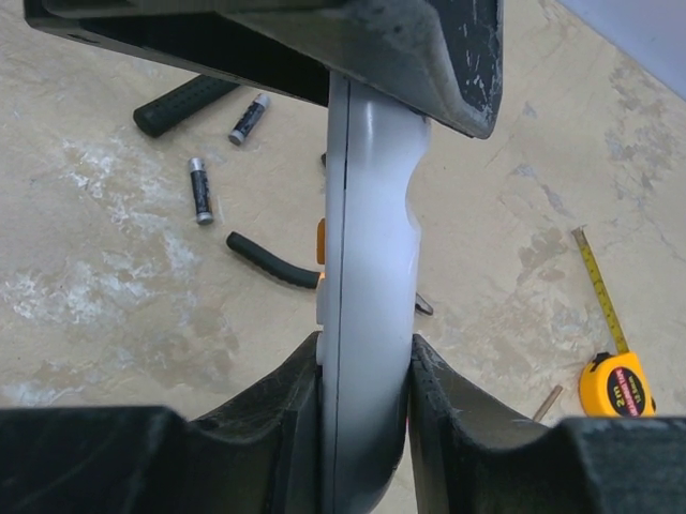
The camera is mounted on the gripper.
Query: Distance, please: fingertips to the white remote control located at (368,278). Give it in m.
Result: 0.052 metres from the fingertips.
